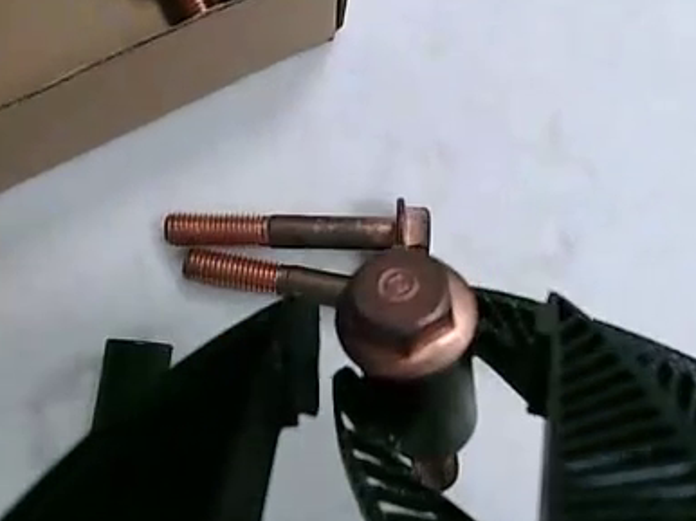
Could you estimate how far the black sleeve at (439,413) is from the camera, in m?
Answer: I'd estimate 0.132 m.
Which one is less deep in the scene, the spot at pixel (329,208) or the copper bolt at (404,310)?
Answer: Looks like the copper bolt at (404,310).
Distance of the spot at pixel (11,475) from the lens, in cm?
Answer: It's about 22.7 cm away.
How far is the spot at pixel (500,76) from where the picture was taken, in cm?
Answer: The depth is 25.1 cm.
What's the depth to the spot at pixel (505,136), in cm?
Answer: It's about 24.8 cm away.
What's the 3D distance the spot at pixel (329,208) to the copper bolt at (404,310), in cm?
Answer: 12.5 cm
